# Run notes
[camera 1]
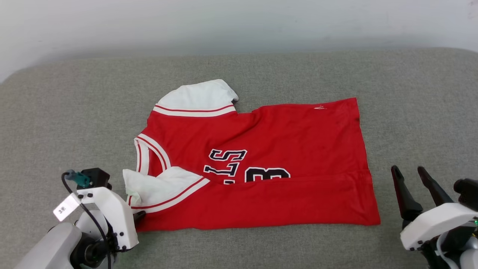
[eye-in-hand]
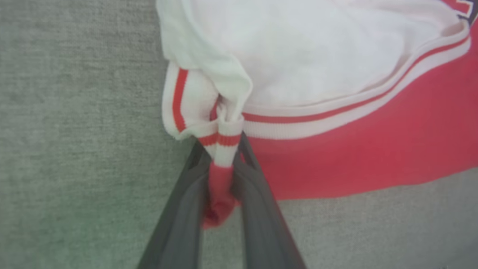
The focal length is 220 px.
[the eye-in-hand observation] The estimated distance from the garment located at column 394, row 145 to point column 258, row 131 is 0.087 m.
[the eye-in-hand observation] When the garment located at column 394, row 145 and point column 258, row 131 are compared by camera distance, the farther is the garment located at column 394, row 145.
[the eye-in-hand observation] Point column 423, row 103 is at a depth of 0.132 m.
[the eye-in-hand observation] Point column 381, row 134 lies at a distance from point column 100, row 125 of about 0.141 m.
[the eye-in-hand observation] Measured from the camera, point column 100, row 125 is 0.085 m away.
